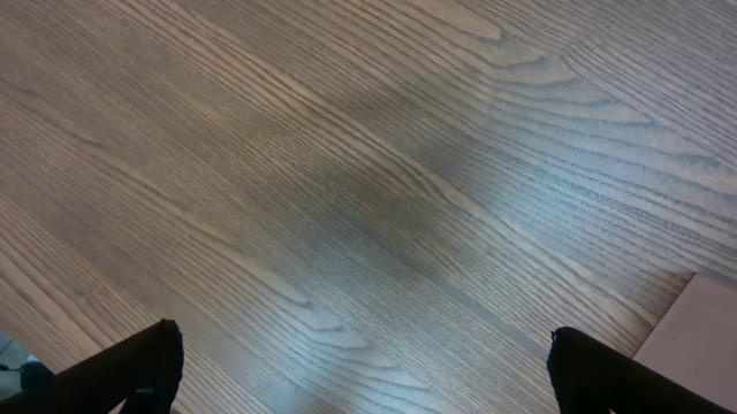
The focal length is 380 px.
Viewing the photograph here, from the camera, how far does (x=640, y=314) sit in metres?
0.293

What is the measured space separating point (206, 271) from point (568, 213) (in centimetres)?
33.5

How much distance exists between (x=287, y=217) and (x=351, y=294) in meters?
0.093

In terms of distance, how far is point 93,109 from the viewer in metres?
0.382

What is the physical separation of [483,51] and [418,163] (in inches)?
4.06

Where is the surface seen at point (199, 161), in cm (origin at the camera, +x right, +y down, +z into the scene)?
(-16.5, -4.6, 36.1)

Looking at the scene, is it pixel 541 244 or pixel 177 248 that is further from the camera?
pixel 177 248

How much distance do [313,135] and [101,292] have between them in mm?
295

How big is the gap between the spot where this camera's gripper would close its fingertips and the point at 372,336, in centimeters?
26.1

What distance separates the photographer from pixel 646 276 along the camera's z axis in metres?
0.289

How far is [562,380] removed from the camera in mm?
89

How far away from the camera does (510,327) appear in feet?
1.035

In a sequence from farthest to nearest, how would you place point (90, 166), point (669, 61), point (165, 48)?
point (90, 166)
point (165, 48)
point (669, 61)

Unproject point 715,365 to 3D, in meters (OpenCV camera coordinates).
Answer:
(0.265, 0.120, 0.285)

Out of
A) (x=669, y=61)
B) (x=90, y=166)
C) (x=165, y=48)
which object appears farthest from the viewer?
(x=90, y=166)

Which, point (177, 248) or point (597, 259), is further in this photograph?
point (177, 248)

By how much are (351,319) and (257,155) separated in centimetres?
17.5

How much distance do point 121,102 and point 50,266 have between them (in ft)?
0.675

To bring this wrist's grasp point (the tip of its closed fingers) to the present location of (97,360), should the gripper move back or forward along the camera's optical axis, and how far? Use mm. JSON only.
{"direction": "back", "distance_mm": 26}

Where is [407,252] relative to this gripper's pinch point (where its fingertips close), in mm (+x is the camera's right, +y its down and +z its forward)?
(33, 5, 232)

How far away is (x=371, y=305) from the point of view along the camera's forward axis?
1.113 ft

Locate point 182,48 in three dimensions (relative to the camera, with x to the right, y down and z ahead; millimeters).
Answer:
(-179, -153, 354)

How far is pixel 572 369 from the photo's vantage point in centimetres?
8.4

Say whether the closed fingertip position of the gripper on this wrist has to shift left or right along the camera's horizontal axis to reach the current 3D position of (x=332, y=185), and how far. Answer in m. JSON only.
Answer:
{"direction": "left", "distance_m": 0.033}

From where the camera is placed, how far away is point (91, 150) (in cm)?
38.7

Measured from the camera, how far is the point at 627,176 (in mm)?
285

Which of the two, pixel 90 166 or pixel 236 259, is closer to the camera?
pixel 236 259
